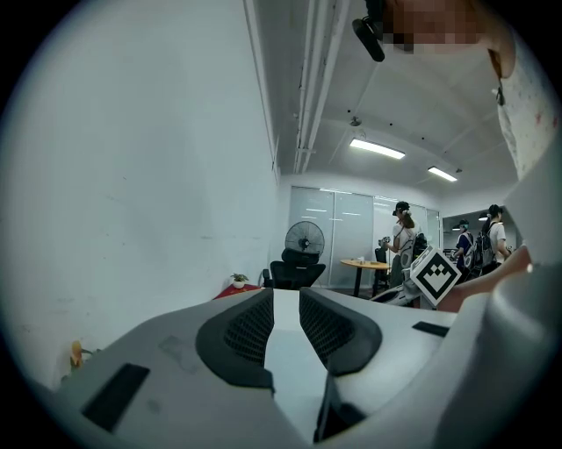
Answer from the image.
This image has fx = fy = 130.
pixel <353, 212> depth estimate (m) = 3.0
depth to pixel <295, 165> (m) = 2.7
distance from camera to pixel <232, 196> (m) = 0.6
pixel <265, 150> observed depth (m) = 1.2
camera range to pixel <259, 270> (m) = 1.5
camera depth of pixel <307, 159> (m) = 2.4
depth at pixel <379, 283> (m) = 2.6
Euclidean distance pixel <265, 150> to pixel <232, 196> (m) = 0.9
